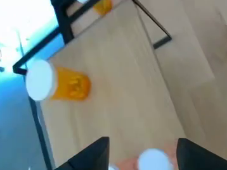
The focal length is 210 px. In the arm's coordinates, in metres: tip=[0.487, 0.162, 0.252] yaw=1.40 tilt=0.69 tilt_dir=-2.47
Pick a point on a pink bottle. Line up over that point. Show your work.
Pink bottle: pixel (153, 166)
Spot straight below the gripper: (217, 135)
Gap right in the image: about -0.017 m
Gap up in the image: about -0.019 m
Image right, in the arm's axes = (cos(yaw), sin(yaw)) = (cos(1.40), sin(1.40)) = (0.170, 0.985)
Image up, in the arm's axes = (-sin(yaw), cos(yaw)) = (-0.985, 0.170)
Move = gap right * image right + gap up * image up = -0.017 * (0.170, 0.985) + (-0.019) * (-0.985, 0.170) = (0.016, -0.020) m
Target = tip + move = (0.487, 0.162) + (0.016, -0.020) = (0.503, 0.142) m
Length of the move = sqrt(0.016^2 + (-0.020)^2) = 0.026 m
Lined up already (within 0.02 m)? 0.026 >= 0.02, so no
